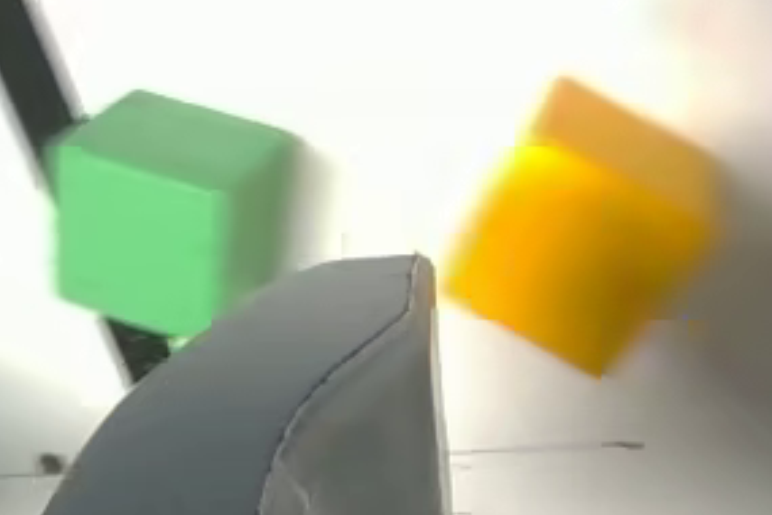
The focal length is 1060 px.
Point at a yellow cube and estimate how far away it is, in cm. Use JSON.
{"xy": [594, 226], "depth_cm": 19.9}
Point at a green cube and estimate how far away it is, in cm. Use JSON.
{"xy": [172, 188], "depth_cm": 21.6}
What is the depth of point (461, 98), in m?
0.234
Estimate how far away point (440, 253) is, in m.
0.255
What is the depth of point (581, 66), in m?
0.225
